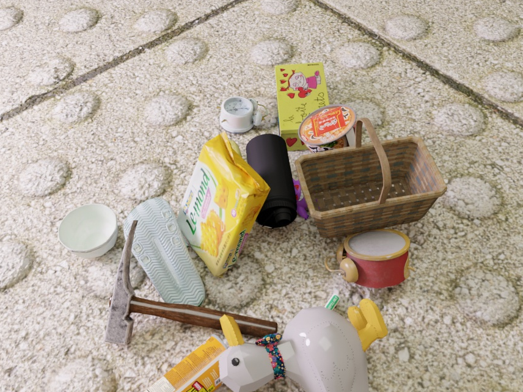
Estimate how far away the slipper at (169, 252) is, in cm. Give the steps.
Edges: (149, 199), (194, 305)
True size across the line of sight ~ 22.2 cm
Size in pixels = sqrt((194 - 149)**2 + (305 - 199)**2) = 115 px
Focal length ~ 560 px
Depth = focal length * true size / size in pixels = 560 * 22.2 / 115 = 108.1 cm
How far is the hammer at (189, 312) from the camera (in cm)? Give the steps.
Edges: (131, 223), (277, 330)
True size across the line of sight ~ 32.0 cm
Size in pixels = sqrt((277 - 131)**2 + (330 - 223)**2) = 181 px
Depth = focal length * true size / size in pixels = 560 * 32.0 / 181 = 99.0 cm
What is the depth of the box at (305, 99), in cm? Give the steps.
Edges: (297, 63), (304, 150)
True size across the line of sight ~ 20.1 cm
Size in pixels = sqrt((304 - 297)**2 + (150 - 63)**2) = 87 px
Depth = focal length * true size / size in pixels = 560 * 20.1 / 87 = 129.4 cm
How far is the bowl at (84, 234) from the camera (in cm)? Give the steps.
Edges: (58, 231), (117, 231)
True size across the line of sight ~ 11.9 cm
Size in pixels = 117 - 58 = 59 px
Depth = focal length * true size / size in pixels = 560 * 11.9 / 59 = 112.9 cm
